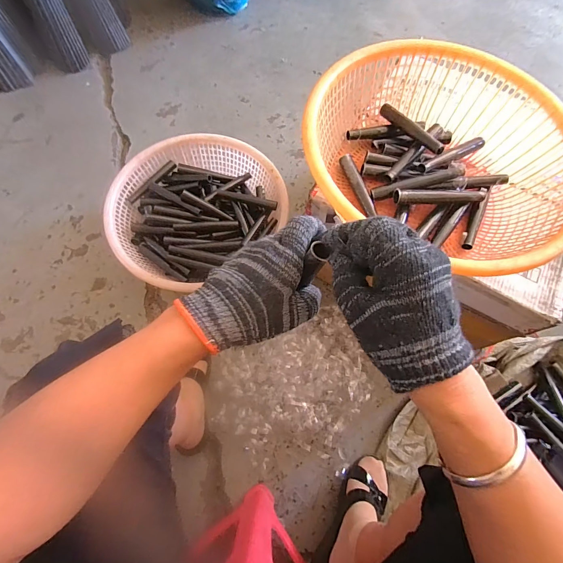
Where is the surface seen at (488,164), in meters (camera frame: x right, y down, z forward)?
(0.377, -0.213, 0.570)

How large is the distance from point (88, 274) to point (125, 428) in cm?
69.3

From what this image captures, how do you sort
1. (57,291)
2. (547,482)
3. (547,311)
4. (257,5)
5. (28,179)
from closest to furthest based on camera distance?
(547,482), (547,311), (57,291), (28,179), (257,5)

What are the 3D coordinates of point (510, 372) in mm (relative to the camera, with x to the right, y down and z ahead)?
(496, 197, 678)

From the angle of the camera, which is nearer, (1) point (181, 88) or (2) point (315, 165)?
(2) point (315, 165)

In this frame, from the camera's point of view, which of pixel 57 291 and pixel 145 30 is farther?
pixel 145 30

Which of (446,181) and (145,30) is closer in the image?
(446,181)

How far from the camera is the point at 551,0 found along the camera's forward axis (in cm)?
116.1

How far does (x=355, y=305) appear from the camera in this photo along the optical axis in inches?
8.62

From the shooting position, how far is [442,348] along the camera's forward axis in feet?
0.650

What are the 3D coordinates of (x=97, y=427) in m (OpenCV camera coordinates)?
(-0.121, 0.096, 0.213)

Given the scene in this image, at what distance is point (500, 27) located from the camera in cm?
111.9

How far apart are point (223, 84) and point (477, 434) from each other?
3.754ft

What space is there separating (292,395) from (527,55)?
1.356 metres

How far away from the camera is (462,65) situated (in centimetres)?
52.3

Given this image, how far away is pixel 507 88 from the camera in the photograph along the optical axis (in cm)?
51.1

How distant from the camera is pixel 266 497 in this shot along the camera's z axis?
0.617 m

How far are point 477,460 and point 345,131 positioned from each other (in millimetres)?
532

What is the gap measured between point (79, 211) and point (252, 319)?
82.3 centimetres

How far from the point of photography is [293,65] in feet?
3.465

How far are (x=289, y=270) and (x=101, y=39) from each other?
1199 millimetres

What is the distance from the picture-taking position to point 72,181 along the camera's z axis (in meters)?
0.867

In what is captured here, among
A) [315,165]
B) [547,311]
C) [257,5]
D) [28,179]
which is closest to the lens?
[315,165]
